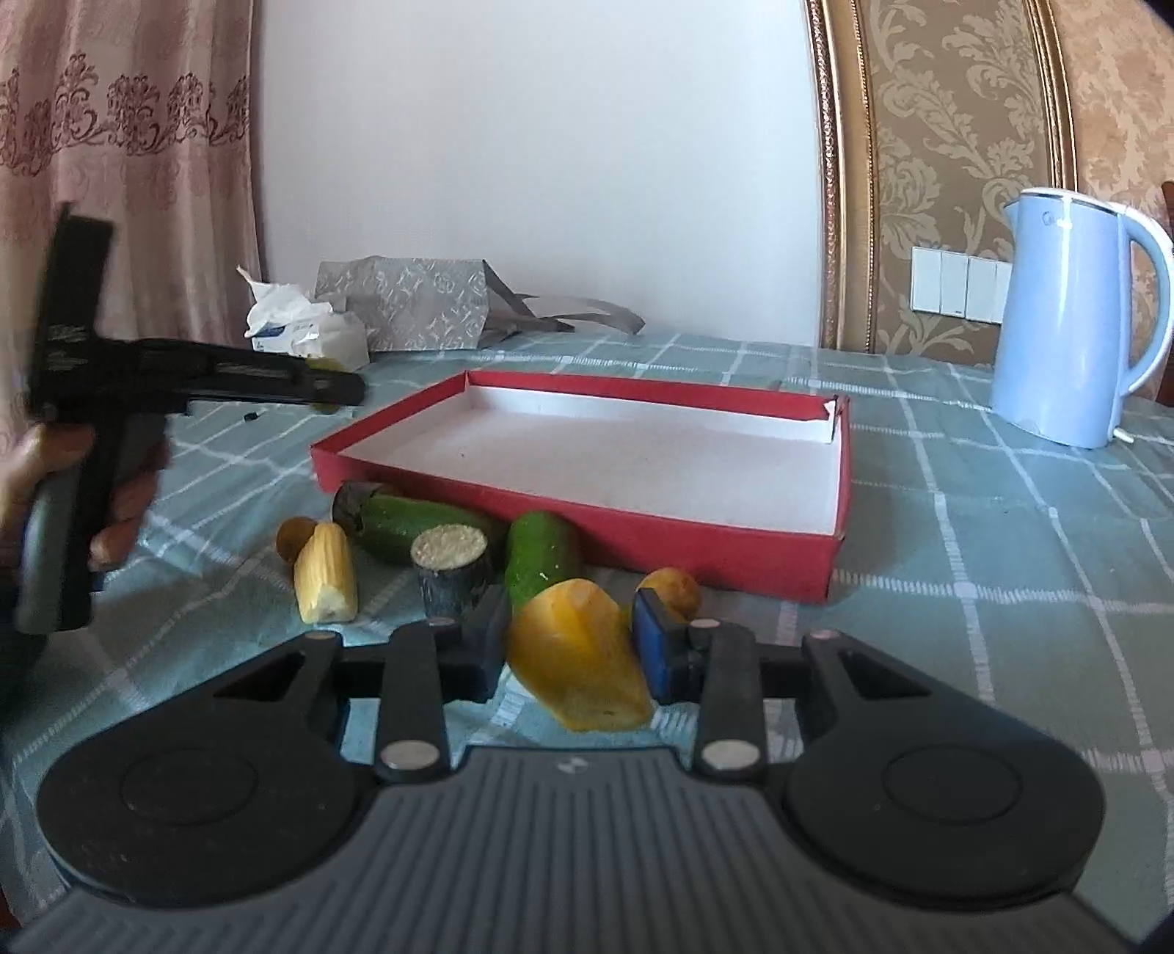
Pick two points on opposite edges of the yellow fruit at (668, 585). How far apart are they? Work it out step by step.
Physical span ≈ 2.4 cm
Endpoints: (652, 572), (699, 609)
Apparent span = √((699 - 652)² + (609 - 572)²) = 60 px
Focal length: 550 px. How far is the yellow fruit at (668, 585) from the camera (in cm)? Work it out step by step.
Distance from the camera = focal length · physical span / apparent span = 550 · 2.4 / 60 = 22.0 cm
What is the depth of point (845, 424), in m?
0.311
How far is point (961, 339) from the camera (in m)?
0.610
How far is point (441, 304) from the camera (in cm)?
66.9
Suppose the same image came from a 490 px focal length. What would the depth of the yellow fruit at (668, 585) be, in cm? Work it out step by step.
Distance from the camera = focal length · physical span / apparent span = 490 · 2.4 / 60 = 19.6 cm
